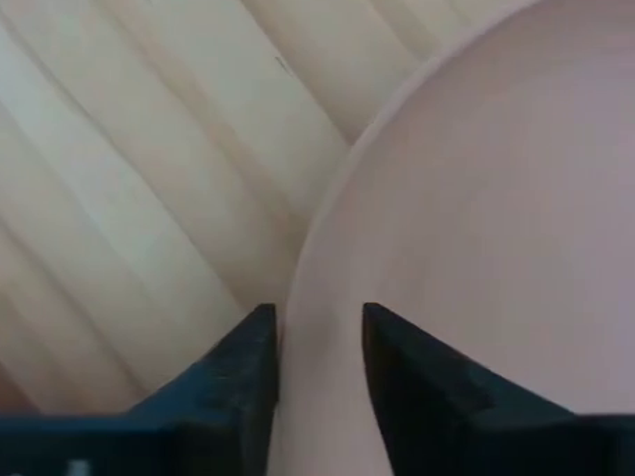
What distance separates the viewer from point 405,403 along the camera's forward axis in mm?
80

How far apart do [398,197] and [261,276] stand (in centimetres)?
4.3

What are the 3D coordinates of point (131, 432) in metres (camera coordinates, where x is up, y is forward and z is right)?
(-0.015, 0.033, -0.014)

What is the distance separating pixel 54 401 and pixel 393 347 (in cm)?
9.9

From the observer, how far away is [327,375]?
4.43 inches

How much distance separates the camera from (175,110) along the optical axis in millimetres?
124

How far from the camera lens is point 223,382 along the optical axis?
6.5 cm

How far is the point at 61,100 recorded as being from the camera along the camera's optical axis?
0.397ft

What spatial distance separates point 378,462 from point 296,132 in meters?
0.091

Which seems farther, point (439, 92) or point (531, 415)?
point (439, 92)

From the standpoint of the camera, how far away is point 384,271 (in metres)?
0.115

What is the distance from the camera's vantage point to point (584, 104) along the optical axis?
4.74 inches

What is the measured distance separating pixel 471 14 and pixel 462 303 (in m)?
0.082

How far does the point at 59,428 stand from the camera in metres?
0.033

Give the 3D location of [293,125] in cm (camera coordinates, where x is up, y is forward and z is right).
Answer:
(3.2, 12.7, -0.7)

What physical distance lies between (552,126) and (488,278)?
42 mm

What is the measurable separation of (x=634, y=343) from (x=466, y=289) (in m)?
0.048

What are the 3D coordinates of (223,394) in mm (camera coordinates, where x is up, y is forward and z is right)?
(-22, 62, -13)

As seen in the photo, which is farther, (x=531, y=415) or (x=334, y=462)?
(x=334, y=462)

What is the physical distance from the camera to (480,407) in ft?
0.203

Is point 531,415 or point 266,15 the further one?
point 266,15
